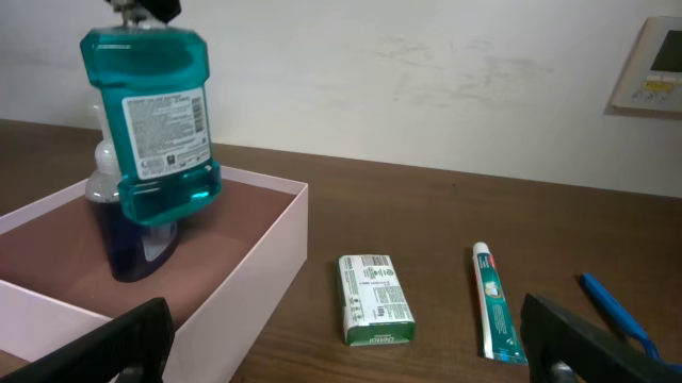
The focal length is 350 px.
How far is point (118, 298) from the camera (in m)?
0.314
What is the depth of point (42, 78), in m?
0.655
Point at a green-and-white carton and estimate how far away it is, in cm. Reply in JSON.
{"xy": [377, 315], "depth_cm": 28.1}
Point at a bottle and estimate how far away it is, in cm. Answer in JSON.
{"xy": [145, 57], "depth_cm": 20.5}
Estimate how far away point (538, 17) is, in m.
0.493
